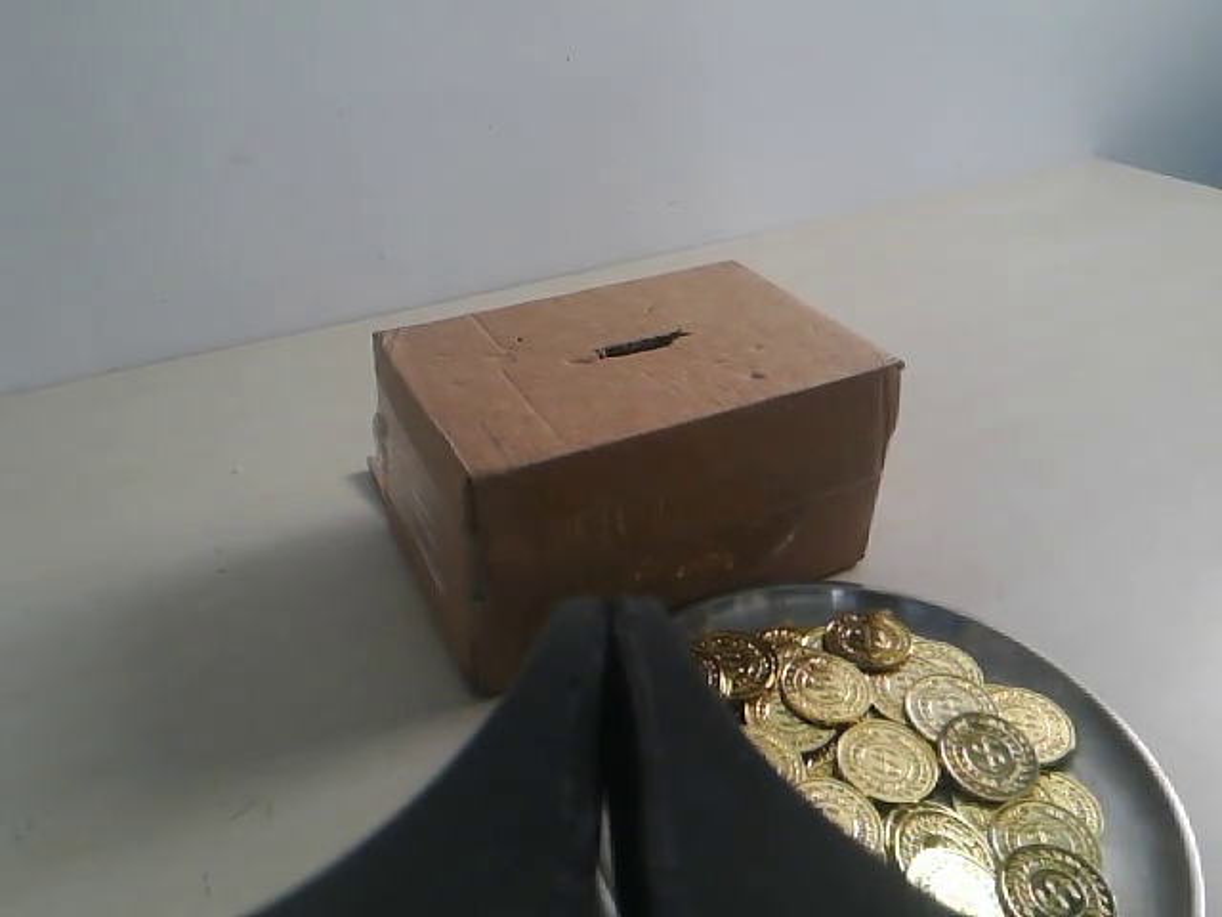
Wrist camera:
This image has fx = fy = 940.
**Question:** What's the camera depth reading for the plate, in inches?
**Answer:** roughly 12.0 inches

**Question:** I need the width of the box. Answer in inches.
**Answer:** roughly 6.0 inches

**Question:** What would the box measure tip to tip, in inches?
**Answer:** roughly 9.0 inches

